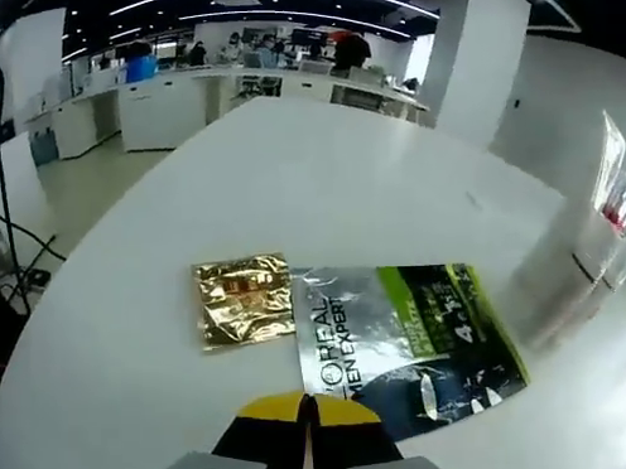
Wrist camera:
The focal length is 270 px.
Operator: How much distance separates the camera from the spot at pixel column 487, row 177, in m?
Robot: Maybe 0.513 meters.
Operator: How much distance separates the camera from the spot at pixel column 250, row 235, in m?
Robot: Maybe 0.212 meters.
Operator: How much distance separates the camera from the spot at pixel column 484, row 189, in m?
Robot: Maybe 0.425 meters.
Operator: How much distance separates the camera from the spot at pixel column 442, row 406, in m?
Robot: Maybe 0.115 meters.
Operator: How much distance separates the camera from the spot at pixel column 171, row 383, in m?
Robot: Maybe 0.108 meters.
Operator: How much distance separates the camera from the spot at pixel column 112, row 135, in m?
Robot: Maybe 2.765 meters.
